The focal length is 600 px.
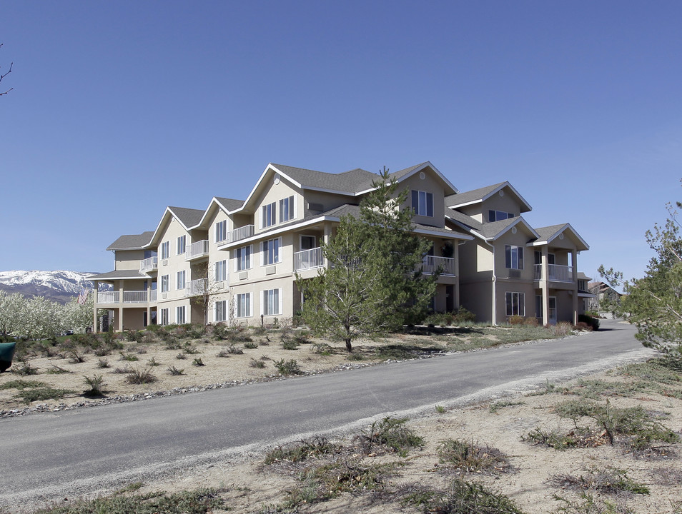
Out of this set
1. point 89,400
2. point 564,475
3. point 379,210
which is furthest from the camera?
point 379,210

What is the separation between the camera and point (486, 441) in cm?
762

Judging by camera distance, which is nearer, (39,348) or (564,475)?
(564,475)

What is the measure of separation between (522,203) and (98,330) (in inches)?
1507

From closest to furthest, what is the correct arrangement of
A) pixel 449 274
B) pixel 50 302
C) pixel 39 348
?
pixel 39 348, pixel 449 274, pixel 50 302

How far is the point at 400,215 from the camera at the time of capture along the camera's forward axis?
27141 mm

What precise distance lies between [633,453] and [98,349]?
19265 millimetres

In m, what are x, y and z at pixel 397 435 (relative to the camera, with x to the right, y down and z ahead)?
(0.71, 2.27, 7.58)

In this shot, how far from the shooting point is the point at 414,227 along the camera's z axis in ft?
105

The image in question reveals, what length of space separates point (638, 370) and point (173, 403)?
1069 centimetres

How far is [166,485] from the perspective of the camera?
21.1 feet

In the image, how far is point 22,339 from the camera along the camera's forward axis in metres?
31.4

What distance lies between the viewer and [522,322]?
36.7m

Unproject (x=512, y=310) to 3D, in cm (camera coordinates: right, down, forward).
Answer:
(1090, 339, 3800)

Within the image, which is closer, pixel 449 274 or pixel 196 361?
pixel 196 361

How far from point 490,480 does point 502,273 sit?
33.0 meters

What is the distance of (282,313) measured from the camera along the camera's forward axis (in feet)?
111

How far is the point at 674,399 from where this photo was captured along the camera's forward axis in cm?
1030

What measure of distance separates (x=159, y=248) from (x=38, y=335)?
1221 cm

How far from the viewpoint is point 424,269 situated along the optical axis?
3462 cm

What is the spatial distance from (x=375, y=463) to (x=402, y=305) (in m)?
20.4

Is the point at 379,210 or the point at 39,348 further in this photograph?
the point at 379,210

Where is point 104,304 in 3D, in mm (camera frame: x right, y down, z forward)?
(-20876, 4200, 52750)
